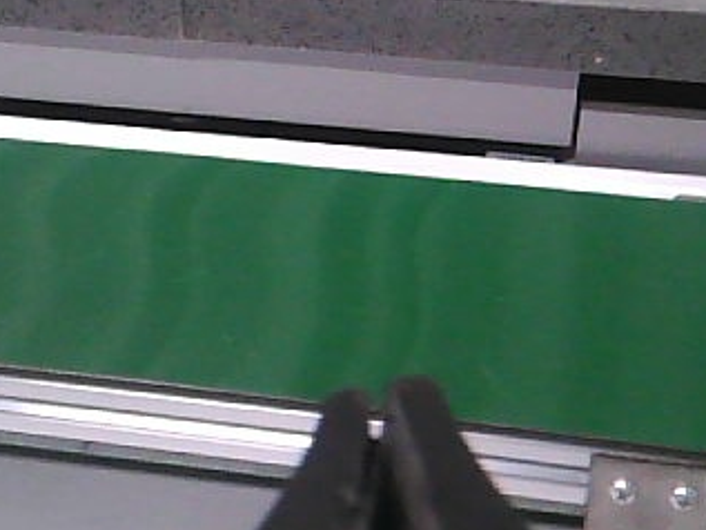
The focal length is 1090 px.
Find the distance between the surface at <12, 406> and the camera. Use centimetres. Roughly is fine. 33 cm
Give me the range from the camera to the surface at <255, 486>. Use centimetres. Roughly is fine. 38 cm
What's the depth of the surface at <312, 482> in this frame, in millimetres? 93 mm
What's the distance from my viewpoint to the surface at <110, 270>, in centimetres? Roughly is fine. 37 cm
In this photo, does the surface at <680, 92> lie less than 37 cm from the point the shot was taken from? no
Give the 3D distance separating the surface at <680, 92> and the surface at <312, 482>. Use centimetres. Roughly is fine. 54 cm
